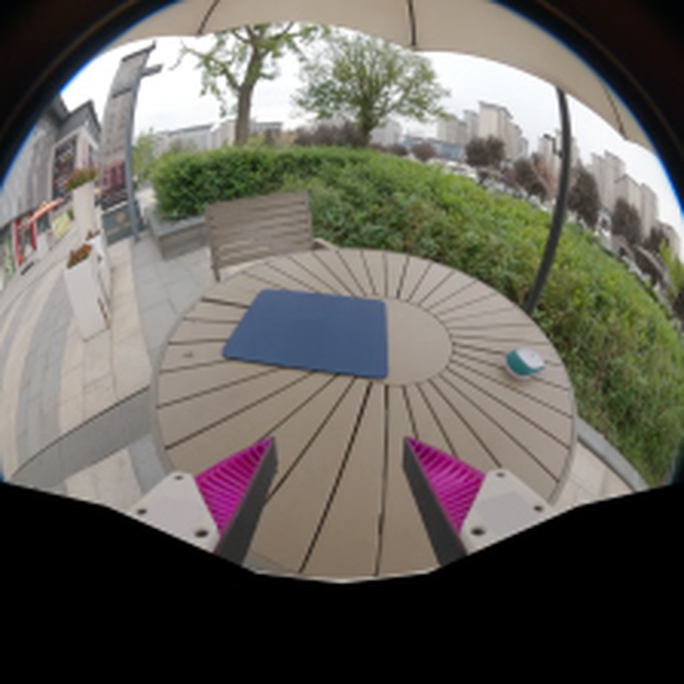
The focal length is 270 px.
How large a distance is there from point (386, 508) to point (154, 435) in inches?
11.57

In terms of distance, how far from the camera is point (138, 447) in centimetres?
87.6

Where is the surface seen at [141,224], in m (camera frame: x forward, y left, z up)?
(3.167, 3.358, 1.953)

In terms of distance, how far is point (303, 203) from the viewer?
109.9 cm

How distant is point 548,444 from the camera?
283mm

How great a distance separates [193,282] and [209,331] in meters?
1.948

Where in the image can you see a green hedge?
[459, 215]

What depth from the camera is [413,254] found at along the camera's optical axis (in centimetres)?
193.5

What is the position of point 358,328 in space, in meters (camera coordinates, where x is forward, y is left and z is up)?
(0.461, -0.028, 0.022)

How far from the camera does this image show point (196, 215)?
261.7cm

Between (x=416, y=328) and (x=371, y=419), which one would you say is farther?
(x=416, y=328)

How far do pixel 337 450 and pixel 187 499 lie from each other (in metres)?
0.229

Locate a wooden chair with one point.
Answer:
(261, 227)

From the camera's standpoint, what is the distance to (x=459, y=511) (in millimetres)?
75

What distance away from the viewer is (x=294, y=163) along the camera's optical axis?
3.022 metres

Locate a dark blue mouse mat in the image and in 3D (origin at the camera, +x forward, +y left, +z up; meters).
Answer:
(309, 331), at (0.444, 0.054, 0.016)

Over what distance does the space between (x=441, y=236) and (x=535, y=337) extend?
152.4cm

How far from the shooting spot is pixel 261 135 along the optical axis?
12.257 feet

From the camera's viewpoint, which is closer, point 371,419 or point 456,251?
point 371,419

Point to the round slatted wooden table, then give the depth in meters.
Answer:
(352, 413), 0.328 meters

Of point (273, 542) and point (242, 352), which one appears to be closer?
point (273, 542)
